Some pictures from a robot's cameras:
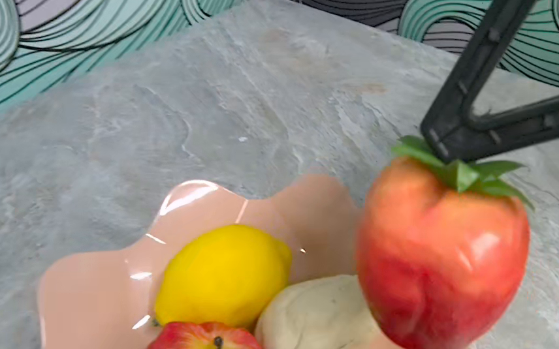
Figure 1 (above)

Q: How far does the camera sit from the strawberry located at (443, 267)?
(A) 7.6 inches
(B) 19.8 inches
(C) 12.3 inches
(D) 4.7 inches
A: (D) 4.7 inches
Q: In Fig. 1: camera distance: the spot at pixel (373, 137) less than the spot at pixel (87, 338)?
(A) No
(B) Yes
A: (A) No
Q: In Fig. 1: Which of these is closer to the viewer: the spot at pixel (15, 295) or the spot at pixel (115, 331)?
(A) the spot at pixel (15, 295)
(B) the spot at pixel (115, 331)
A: (B) the spot at pixel (115, 331)
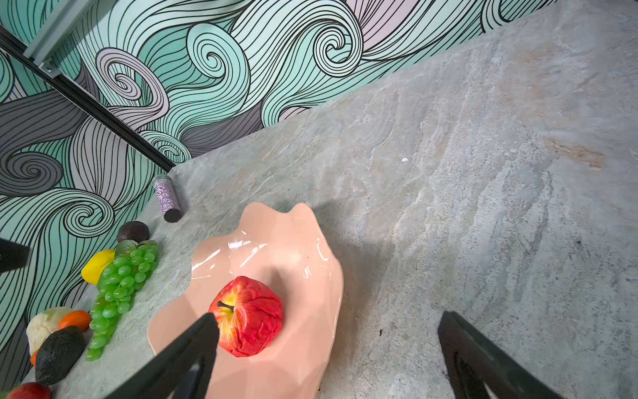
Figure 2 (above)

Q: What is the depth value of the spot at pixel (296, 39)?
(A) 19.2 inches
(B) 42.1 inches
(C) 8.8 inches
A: (A) 19.2 inches
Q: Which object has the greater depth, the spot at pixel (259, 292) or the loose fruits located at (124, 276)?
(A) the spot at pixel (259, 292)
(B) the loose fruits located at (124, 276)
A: (B) the loose fruits located at (124, 276)
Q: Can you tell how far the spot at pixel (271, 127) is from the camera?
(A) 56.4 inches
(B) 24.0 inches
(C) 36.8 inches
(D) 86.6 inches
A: (B) 24.0 inches
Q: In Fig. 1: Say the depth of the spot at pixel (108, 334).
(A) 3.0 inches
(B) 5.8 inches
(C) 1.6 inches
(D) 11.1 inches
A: (D) 11.1 inches
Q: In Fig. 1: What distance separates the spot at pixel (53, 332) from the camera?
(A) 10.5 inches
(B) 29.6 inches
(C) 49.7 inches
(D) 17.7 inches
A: (A) 10.5 inches
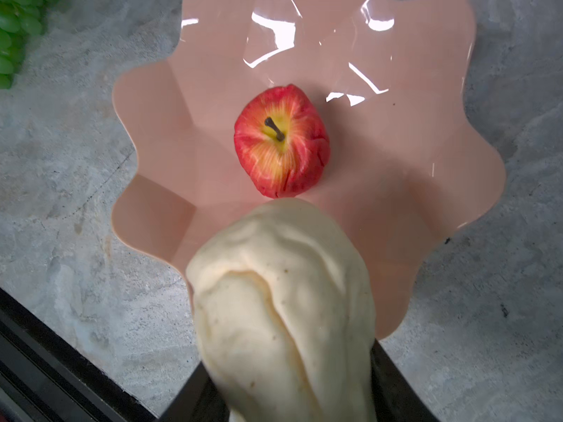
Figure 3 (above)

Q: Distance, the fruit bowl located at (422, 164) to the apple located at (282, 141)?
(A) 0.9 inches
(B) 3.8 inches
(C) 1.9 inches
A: (B) 3.8 inches
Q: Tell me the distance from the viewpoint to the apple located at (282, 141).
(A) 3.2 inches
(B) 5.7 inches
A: (B) 5.7 inches
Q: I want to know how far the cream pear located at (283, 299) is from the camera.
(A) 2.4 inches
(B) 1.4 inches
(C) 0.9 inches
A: (A) 2.4 inches
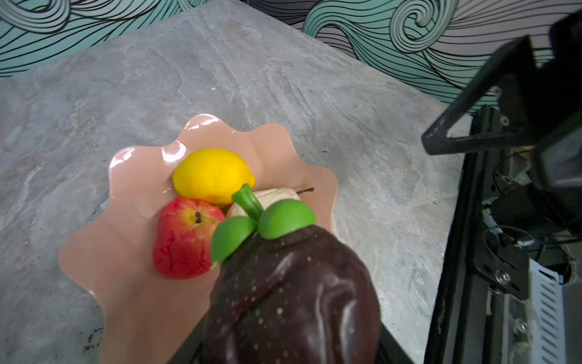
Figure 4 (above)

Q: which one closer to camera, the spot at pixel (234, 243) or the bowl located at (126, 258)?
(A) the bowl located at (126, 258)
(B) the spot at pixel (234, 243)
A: (B) the spot at pixel (234, 243)
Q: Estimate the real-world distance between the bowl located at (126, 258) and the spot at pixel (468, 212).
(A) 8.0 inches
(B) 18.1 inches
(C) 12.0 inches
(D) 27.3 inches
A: (B) 18.1 inches
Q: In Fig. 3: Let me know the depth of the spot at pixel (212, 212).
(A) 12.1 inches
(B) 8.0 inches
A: (B) 8.0 inches
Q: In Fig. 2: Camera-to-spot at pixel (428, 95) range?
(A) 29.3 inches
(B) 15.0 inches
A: (B) 15.0 inches
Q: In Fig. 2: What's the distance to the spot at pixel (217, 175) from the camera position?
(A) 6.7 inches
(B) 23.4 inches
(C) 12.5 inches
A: (B) 23.4 inches
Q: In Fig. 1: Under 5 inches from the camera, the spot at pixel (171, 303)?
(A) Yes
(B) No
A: (B) No
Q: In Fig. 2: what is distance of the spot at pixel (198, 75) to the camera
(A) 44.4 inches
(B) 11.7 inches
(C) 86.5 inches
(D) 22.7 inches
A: (D) 22.7 inches
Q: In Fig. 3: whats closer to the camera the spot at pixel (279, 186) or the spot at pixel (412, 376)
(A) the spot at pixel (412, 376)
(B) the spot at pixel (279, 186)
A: (B) the spot at pixel (279, 186)
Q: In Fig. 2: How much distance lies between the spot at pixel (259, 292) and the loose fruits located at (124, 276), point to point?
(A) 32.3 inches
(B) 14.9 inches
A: (B) 14.9 inches
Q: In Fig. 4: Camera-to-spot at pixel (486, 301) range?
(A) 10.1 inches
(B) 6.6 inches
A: (A) 10.1 inches
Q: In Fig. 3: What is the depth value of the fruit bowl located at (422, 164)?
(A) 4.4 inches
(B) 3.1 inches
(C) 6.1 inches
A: (C) 6.1 inches
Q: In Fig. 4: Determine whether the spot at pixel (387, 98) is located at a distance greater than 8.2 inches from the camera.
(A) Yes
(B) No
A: (A) Yes
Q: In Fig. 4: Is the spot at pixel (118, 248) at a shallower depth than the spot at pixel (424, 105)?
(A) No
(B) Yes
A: (B) Yes
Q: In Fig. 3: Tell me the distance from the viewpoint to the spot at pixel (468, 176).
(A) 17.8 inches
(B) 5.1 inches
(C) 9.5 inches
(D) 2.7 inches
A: (B) 5.1 inches
